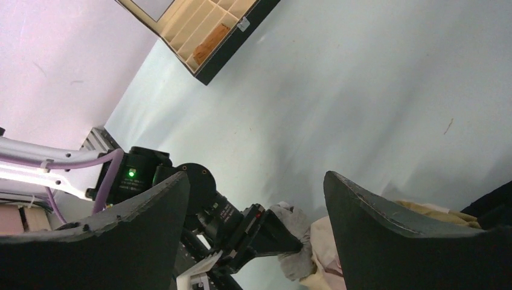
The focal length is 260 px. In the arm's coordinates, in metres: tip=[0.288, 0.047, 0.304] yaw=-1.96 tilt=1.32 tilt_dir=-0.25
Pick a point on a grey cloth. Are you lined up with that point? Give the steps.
Grey cloth: pixel (297, 266)
Spot straight below the gripper: (353, 224)
Offset right in the image ~ -0.083 m
Offset up in the image ~ -0.058 m
Image right, in the arm's axes = (cos(yaw), sin(yaw)) = (cos(-1.96), sin(-1.96)) = (-0.379, -0.925)
Image up, in the arm's axes = (-sin(yaw), cos(yaw)) = (0.925, -0.379)
Move = offset right * image right + offset up * image up = -0.083 * (-0.379, -0.925) + (-0.058) * (0.925, -0.379) = (-0.022, 0.099) m
New position = tip + move = (0.288, 0.047) + (-0.022, 0.099) = (0.266, 0.146) m
Distance to move = sqrt((-0.022)**2 + 0.099**2) = 0.101 m
Lined up (within 0.02 m)? 0.101 >= 0.02, so no
